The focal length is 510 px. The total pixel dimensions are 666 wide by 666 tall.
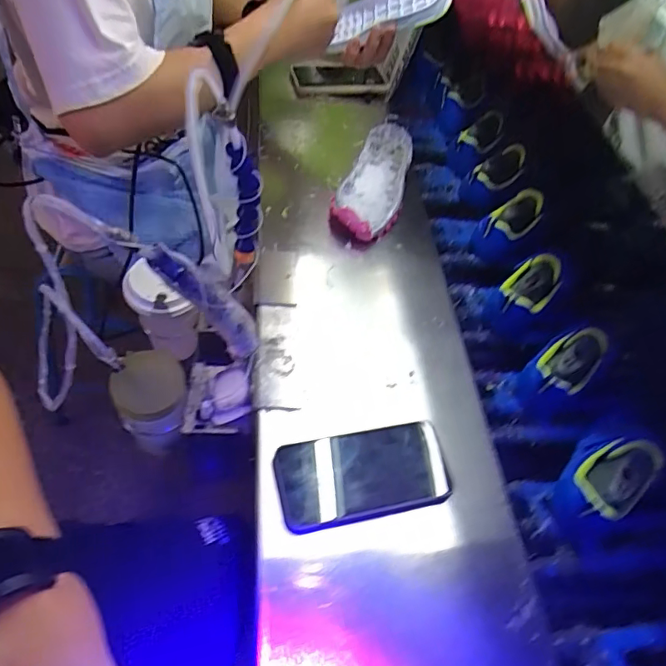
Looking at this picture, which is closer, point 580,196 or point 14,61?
point 14,61

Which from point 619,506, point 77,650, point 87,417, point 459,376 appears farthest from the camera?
point 87,417

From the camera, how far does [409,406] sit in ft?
1.79

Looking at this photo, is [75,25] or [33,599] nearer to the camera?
[33,599]

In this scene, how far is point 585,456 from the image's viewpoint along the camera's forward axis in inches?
21.30

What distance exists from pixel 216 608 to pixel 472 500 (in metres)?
0.29

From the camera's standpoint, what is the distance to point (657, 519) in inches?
21.67

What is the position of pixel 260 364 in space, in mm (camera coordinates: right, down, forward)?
(-77, 33, 545)

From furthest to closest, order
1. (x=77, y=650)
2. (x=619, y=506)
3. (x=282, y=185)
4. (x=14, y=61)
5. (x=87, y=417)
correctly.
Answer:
1. (x=87, y=417)
2. (x=282, y=185)
3. (x=14, y=61)
4. (x=619, y=506)
5. (x=77, y=650)

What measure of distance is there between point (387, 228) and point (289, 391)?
0.30 meters

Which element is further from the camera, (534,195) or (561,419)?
(534,195)

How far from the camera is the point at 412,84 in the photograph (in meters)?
1.01

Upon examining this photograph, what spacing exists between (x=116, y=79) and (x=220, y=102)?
4.06 inches

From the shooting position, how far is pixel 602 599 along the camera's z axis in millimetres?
496

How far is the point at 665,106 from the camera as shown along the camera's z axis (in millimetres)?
784

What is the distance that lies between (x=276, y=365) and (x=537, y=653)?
0.35m

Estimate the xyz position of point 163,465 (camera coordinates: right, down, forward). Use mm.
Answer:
(-395, 309, 1194)

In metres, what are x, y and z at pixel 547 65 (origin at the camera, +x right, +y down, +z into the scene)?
(0.538, -0.672, 1.286)

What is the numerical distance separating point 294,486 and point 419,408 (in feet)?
0.54

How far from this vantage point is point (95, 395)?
1.22 meters

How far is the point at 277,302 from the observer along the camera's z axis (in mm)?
601

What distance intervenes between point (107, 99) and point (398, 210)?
0.40 metres

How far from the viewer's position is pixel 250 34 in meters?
0.55
